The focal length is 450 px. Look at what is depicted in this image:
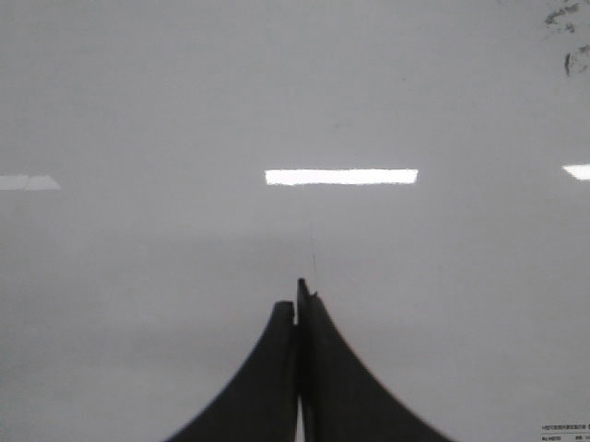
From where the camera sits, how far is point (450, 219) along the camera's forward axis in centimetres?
31.2

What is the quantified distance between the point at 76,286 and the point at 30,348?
0.182 feet

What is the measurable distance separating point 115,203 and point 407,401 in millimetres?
244

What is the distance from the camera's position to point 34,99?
32.2 centimetres

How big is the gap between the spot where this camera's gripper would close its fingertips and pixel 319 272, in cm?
19.9

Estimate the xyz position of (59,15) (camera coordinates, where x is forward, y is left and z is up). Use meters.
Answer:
(0.320, 0.163, 0.137)

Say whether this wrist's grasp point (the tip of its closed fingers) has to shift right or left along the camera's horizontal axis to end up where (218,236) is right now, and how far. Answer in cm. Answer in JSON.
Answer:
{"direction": "left", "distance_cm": 5.5}

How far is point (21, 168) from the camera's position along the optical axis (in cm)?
32.3

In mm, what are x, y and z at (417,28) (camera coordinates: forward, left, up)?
(314, -86, 125)

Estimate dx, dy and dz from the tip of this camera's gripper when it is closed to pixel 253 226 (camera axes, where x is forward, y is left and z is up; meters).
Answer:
(0.200, 0.030, 0.021)

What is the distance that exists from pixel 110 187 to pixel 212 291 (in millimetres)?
103

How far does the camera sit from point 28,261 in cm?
32.4

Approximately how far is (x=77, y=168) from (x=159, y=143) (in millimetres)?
60

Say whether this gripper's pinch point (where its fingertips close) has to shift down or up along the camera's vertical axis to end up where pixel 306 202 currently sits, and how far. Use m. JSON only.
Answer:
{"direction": "up", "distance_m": 0.038}

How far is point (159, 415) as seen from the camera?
0.320 metres

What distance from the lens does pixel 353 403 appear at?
7.0 cm

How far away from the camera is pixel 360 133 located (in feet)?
1.032

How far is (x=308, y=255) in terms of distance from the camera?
315 millimetres

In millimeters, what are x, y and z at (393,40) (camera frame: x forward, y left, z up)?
(314, -70, 117)

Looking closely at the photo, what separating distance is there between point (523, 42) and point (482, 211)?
11.8cm

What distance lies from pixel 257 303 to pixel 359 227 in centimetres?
8.8

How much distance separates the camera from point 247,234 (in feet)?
1.038
